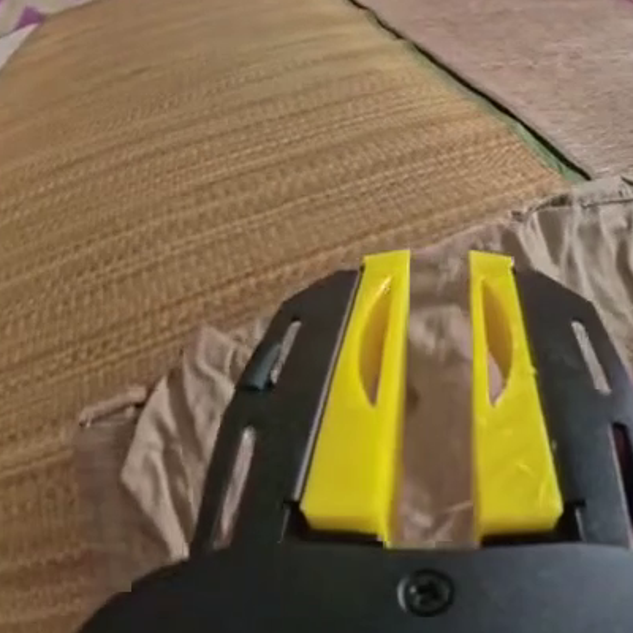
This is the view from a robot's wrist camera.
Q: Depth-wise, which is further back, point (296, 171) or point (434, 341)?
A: Point (296, 171).
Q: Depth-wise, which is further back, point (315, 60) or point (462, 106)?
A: Point (315, 60).
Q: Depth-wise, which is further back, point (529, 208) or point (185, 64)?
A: Point (185, 64).
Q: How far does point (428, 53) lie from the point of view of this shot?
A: 35.9 in.
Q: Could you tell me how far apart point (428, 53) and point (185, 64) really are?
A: 23.8 in.
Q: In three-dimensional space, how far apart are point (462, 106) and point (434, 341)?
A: 21.2 in.
